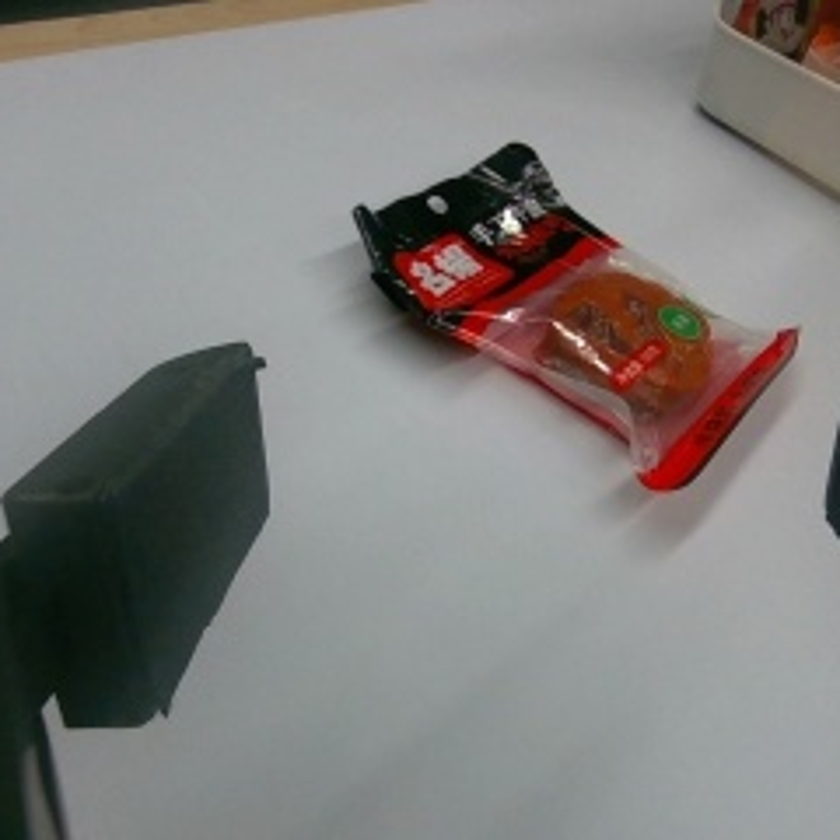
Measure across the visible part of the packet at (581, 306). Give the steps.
True size ≈ 14.8 cm
Edges: (425, 192), (736, 419)
Apparent size = √((736 - 425)² + (419 - 192)²) = 385 px
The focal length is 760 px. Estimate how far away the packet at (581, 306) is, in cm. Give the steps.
Depth = focal length × true size / apparent size = 760 × 14.8 / 385 = 29.2 cm
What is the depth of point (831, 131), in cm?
38.0
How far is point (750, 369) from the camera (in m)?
0.279
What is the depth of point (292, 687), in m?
0.182
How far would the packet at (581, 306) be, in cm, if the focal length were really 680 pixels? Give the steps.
Depth = focal length × true size / apparent size = 680 × 14.8 / 385 = 26.1 cm
